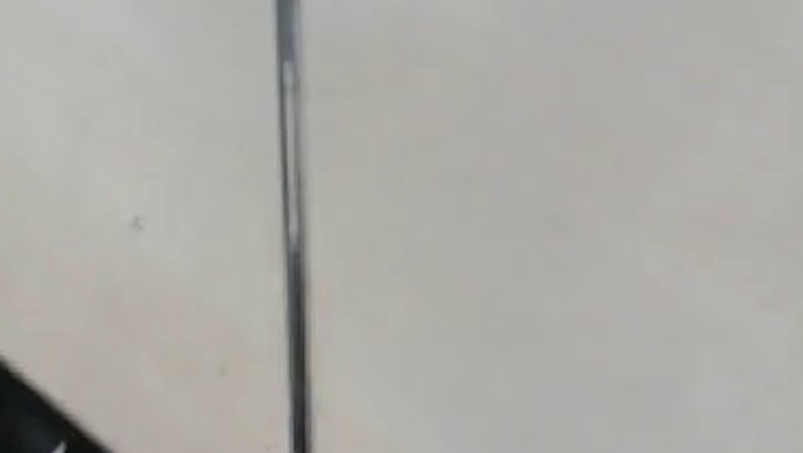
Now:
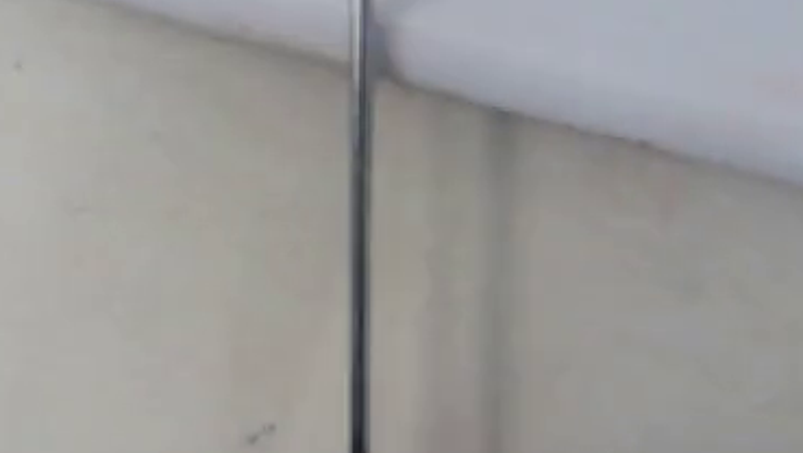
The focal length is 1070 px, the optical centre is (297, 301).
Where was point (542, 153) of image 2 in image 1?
out of view
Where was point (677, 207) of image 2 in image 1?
out of view
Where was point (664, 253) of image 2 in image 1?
out of view
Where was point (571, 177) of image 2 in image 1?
out of view
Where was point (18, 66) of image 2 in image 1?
out of view
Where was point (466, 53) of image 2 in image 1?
out of view
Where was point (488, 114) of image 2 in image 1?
out of view
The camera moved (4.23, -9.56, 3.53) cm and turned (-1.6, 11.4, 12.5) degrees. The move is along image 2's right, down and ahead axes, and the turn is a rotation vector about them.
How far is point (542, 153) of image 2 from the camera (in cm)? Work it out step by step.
Match in image 1: out of view, so can't triangulate
Depth ≈ 12.5 cm
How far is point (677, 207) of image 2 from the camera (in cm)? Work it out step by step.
Match in image 1: out of view, so can't triangulate
Depth ≈ 12.3 cm
